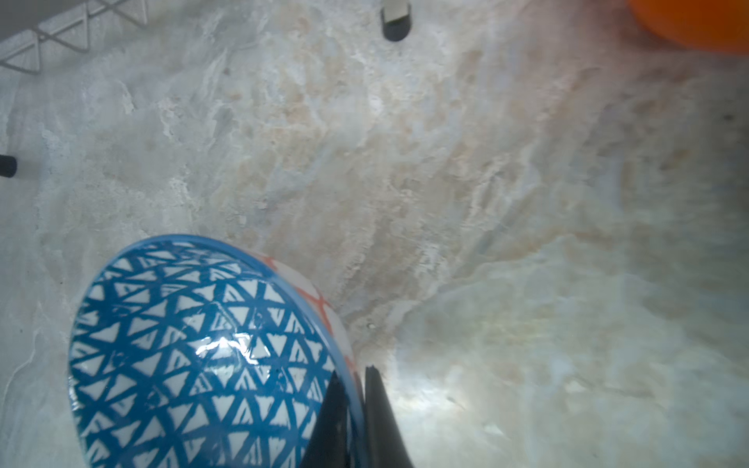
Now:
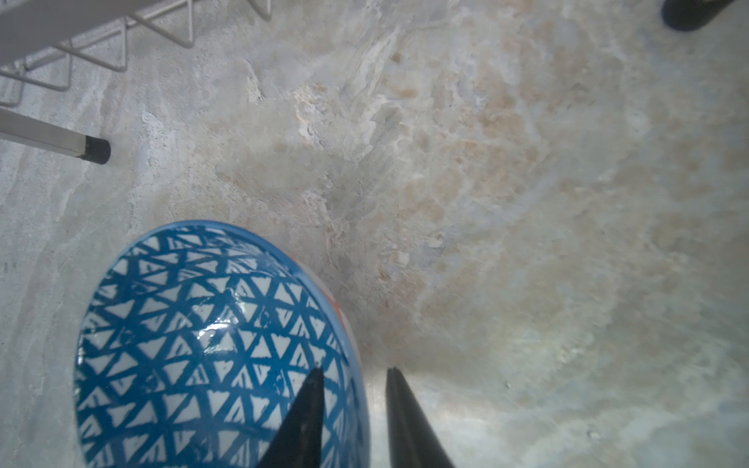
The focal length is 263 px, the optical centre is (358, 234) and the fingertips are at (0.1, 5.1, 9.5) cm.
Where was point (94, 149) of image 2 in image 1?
[3, 166]
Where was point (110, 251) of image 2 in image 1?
[22, 252]
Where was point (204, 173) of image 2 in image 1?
[95, 174]
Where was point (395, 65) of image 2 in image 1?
[226, 77]
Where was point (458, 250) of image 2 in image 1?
[277, 208]
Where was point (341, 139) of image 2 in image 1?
[194, 135]
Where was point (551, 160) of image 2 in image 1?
[329, 136]
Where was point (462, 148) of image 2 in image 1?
[274, 133]
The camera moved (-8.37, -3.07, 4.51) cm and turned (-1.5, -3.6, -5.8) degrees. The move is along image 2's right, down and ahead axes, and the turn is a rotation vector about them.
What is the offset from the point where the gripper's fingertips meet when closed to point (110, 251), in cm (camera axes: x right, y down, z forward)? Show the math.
Match in image 1: (22, 252)
Lens distortion: small
Corrected for the turn = (22, 252) rotated by (1.5, 3.6, 5.8) degrees = (62, 213)
Shift in x = 62 − 110 = -48 px
Pixels from centre = 62 − 358 = -296 px
Depth = (focal length × move right − pixels from centre × move ahead) ÷ shift = (263 × (-8.37) − (-296) × 4.51) ÷ (-48) = (-2201.31 − (-1334.96)) ÷ (-48) = -866.35 ÷ (-48) = 18.0 cm
Right of the camera = (x − centre x) × depth ÷ focal length = (110 − 358) × 18.0 ÷ 263 = -17.0 cm
Down from the camera = (y − centre y) × depth ÷ focal length = (251 − 234) × 18.0 ÷ 263 = 1.2 cm
Offset = (right, down, depth) − fingertips = (-17.0, 1.2, 18.0) − (0.1, 5.1, 9.5) = (-17.1, -3.9, 8.5) cm
If I closed now, would that point be between the fingertips? no
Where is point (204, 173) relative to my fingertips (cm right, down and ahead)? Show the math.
Match in image 1: (95, 174)
Lens distortion: small
Corrected for the turn = (95, 174) rotated by (1.5, 3.6, 5.8) degrees = (132, 146)
Shift in x = 132 − 204 = -72 px
Pixels from centre = 132 − 358 = -226 px
Depth = (focal length × move right − pixels from centre × move ahead) ÷ shift = (263 × (-8.37) − (-226) × 4.51) ÷ (-72) = (-2201.31 − (-1019.26)) ÷ (-72) = -1182.05 ÷ (-72) = 16.4 cm
Right of the camera ≈ -9.5 cm
Down from the camera ≈ -3.5 cm
Offset = (right, down, depth) − fingertips = (-9.5, -3.5, 16.4) − (0.1, 5.1, 9.5) = (-9.6, -8.6, 6.9) cm
If I closed now, would that point be between the fingertips? no
